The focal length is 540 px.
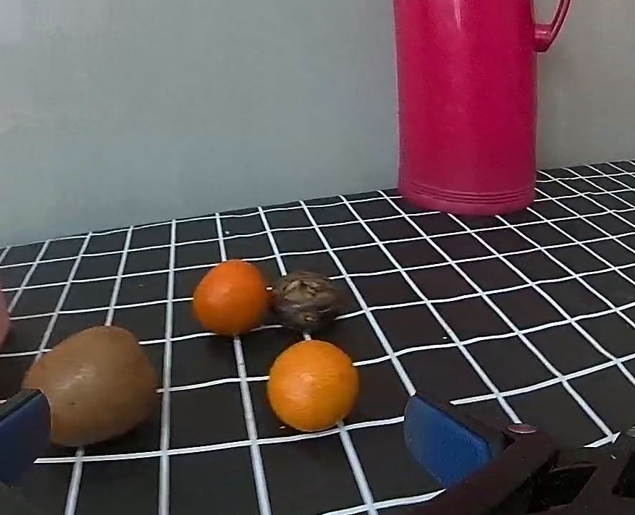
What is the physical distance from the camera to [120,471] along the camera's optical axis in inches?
8.27

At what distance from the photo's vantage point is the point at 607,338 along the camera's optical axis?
0.287 m

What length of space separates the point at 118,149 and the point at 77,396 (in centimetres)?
33.3

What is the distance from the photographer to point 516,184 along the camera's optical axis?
46.5 cm

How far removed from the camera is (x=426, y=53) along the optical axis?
436 mm

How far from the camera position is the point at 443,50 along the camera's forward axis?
0.426m

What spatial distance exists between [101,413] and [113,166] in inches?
13.19

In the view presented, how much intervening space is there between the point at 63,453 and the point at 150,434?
0.140ft

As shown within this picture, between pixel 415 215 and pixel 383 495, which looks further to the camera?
pixel 415 215

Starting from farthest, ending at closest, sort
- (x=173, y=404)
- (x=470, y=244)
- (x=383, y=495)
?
(x=470, y=244) > (x=173, y=404) > (x=383, y=495)

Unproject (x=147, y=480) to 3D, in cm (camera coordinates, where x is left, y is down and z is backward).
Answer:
(6.9, 9.5, -20.7)

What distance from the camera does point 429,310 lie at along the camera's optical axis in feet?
1.071

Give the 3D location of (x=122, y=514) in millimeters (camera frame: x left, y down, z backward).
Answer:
(74, 103, -188)

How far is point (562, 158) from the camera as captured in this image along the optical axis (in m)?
0.607

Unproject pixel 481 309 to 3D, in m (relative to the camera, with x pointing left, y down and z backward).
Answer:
(-0.103, 0.032, -0.325)

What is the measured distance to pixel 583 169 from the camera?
1.888 feet

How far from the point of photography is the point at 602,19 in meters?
0.553

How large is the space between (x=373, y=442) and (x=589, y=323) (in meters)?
0.167

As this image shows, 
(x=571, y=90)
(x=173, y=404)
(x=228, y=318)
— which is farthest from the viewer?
(x=571, y=90)

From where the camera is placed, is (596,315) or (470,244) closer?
(596,315)

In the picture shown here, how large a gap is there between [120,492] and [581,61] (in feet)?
2.093

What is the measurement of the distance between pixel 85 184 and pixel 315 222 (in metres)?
0.225

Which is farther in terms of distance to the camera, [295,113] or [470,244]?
[295,113]
